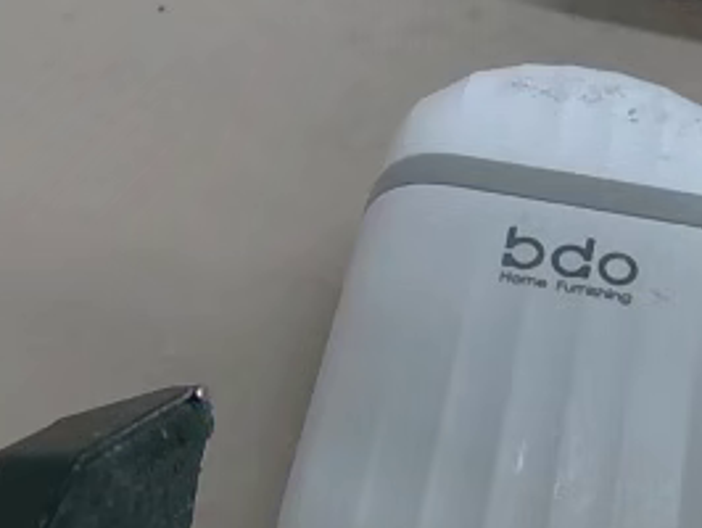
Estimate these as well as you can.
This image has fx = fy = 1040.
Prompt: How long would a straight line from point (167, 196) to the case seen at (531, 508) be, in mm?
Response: Around 114 millimeters.

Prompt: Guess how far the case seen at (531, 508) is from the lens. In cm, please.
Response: 12.1 centimeters from the camera.

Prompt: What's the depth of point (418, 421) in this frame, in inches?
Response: That's 5.1 inches.

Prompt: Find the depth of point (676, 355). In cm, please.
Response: I'd estimate 13.1 centimeters.

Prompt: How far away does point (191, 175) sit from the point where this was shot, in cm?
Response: Estimated at 21.4 centimeters.

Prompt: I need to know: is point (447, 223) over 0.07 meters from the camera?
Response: yes

